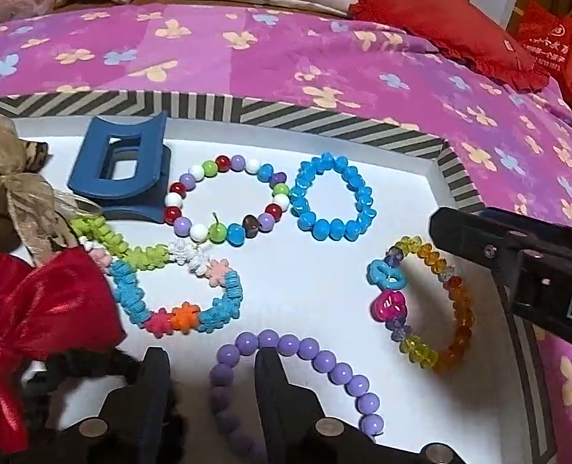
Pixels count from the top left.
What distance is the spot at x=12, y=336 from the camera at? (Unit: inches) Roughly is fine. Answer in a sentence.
From the lens, the spot at x=12, y=336 is about 4 inches away.
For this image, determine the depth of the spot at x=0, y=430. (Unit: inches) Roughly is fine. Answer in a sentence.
The z-distance from the camera to the spot at x=0, y=430 is 3 inches.
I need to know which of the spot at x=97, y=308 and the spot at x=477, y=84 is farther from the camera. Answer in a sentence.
Measured from the camera, the farther of the spot at x=97, y=308 and the spot at x=477, y=84 is the spot at x=477, y=84.
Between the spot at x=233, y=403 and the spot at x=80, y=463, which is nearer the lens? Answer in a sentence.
Of the spot at x=80, y=463 and the spot at x=233, y=403, nearest the camera position is the spot at x=80, y=463.
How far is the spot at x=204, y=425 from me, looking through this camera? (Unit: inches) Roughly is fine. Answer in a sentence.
Along the camera's viewing axis, the spot at x=204, y=425 is 5 inches out.
